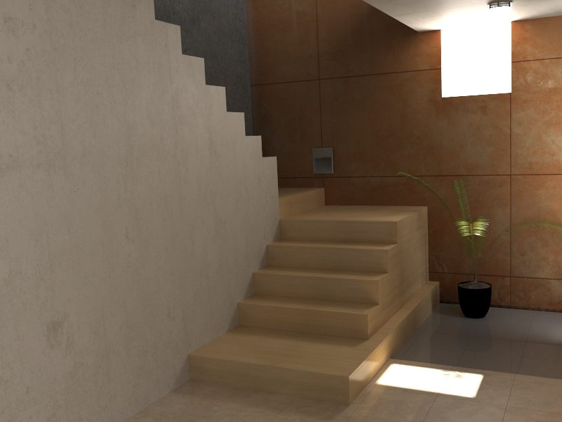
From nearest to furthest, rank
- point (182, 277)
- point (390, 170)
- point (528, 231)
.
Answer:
point (182, 277) → point (528, 231) → point (390, 170)

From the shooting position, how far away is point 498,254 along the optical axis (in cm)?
531

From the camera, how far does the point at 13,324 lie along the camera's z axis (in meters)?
2.82

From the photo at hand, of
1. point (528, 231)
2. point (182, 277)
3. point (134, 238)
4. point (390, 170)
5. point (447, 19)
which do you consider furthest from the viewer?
point (390, 170)

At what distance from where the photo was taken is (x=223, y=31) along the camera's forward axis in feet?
19.1

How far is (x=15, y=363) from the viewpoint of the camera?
283 cm

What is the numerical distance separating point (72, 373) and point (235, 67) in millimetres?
3716

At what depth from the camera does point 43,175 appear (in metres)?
2.95

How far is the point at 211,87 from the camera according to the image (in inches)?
166

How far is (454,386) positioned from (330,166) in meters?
2.81

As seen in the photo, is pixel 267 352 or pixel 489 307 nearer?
pixel 267 352

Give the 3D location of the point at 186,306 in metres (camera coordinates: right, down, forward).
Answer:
(-0.63, 0.63, 4.00)

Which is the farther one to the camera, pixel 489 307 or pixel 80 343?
pixel 489 307

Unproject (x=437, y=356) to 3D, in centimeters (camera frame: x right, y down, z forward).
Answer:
(114, 105, 428)

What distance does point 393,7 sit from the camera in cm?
432

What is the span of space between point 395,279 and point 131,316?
6.88 feet

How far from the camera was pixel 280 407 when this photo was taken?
3.54 metres

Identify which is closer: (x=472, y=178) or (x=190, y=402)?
(x=190, y=402)

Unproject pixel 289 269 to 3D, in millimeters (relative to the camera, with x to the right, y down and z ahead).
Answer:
(71, 473, 4788)

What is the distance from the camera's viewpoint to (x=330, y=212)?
18.0ft

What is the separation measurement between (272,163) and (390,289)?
144 cm

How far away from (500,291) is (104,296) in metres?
3.60

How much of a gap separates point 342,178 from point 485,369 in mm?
2504
